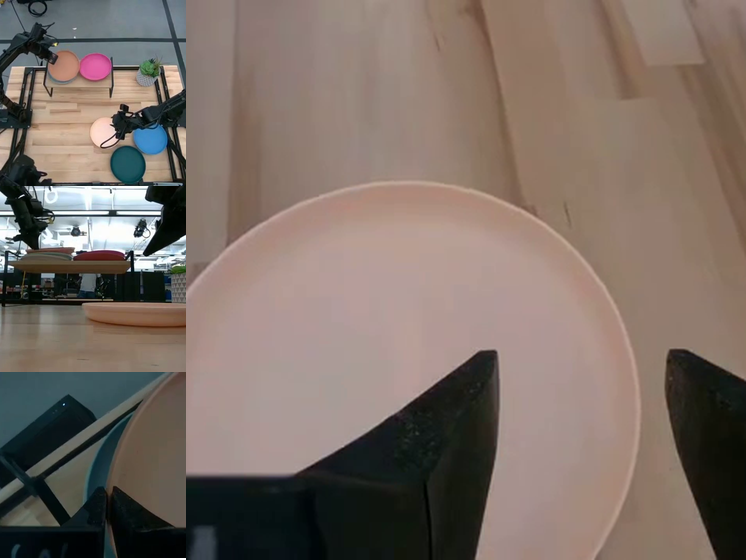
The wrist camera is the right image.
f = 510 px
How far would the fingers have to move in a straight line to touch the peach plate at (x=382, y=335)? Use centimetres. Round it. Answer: Looks like 14 cm.
